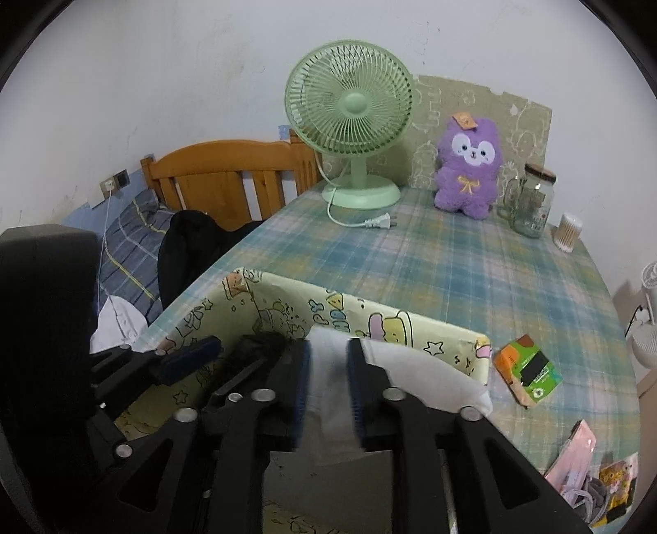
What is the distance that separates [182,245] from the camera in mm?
678

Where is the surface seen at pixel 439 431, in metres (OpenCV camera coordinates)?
(0.035, 0.046, 0.063)

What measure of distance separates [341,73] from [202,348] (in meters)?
0.402

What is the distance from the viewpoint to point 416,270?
330 mm

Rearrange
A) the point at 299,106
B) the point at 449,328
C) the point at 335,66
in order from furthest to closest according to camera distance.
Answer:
the point at 299,106
the point at 335,66
the point at 449,328

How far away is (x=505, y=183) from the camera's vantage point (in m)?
0.441

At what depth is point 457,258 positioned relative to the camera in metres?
0.344

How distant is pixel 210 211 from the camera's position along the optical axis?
0.901m

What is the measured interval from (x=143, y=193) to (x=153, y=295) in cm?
64.0

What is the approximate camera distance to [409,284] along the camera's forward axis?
0.311m

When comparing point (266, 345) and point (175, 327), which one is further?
point (266, 345)

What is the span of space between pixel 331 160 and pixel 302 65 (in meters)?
0.329

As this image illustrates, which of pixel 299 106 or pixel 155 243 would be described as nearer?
pixel 299 106

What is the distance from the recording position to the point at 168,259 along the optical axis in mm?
673

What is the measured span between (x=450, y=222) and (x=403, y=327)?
1.180 feet

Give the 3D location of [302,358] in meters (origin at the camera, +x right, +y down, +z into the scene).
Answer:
(-0.010, 0.031, 0.100)

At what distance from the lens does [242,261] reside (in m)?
0.373
